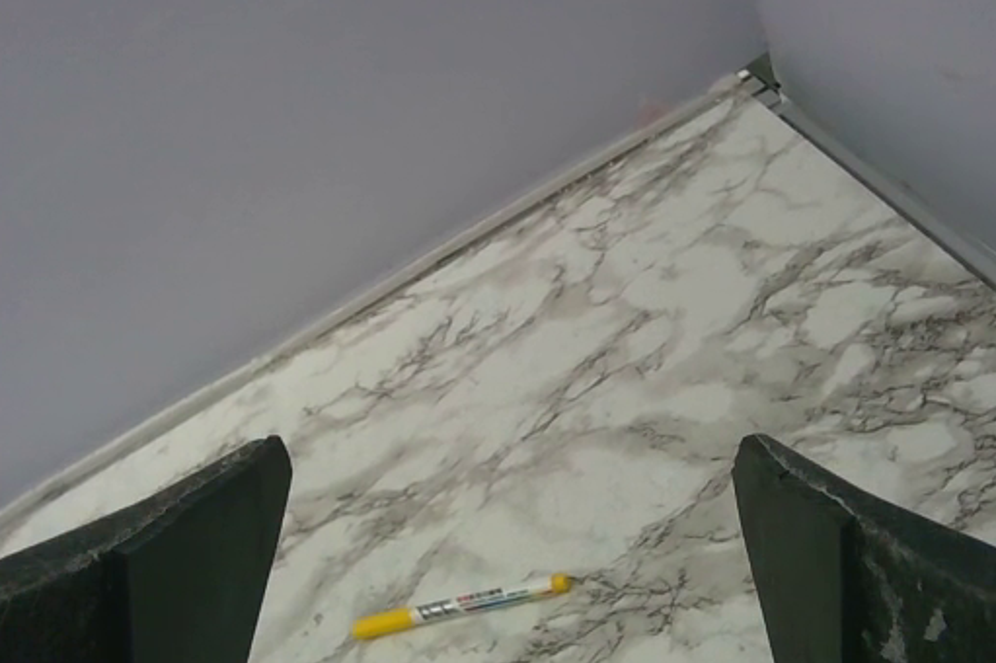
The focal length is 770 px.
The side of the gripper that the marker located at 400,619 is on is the left.
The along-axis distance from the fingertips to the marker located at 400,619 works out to 0.094 m.
